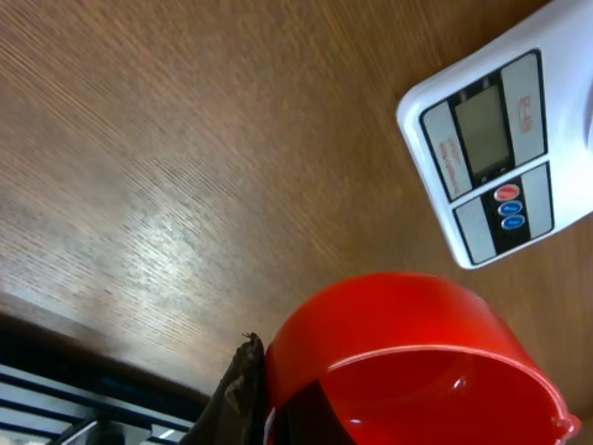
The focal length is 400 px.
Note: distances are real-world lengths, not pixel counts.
**Question:** Measure how far pixel x=122, y=251 and pixel x=489, y=289 are from each other.
**Answer:** 286 mm

**Question:** Find the depth of pixel x=41, y=198.
**Answer:** 166 mm

**Question:** Of pixel x=24, y=218 and pixel x=122, y=251, which has the smaller depth?
**Answer:** Pixel x=24, y=218

**Question:** Distance of pixel x=24, y=218 relative to pixel x=41, y=198?
**Answer:** 13 mm

**Question:** Estimate depth: pixel x=489, y=289.
**Answer:** 336 mm

**Question:** What's the camera's distance to pixel x=498, y=183?
**Answer:** 227 mm

**Question:** Guess how far pixel x=421, y=41 is from the lens.
**Answer:** 178 mm

**Question:** Find the depth of pixel x=47, y=215.
**Answer:** 172 mm

